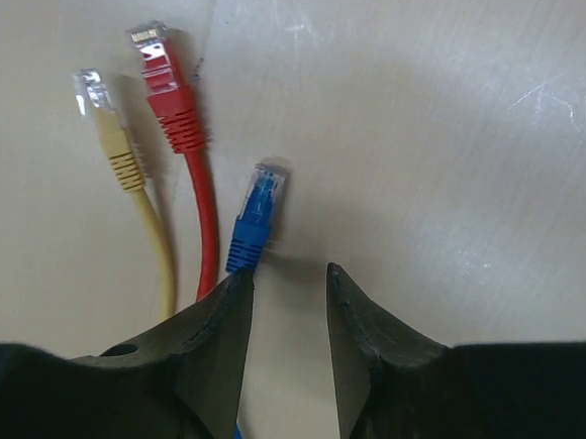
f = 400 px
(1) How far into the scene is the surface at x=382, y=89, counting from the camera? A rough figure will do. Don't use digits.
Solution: five inches
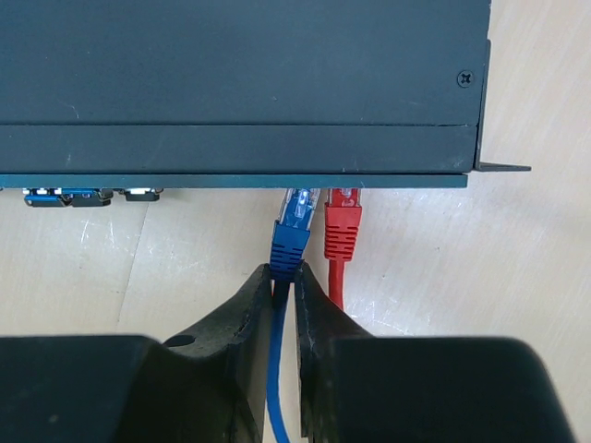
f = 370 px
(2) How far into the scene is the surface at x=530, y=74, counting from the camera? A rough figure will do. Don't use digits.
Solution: seven inches
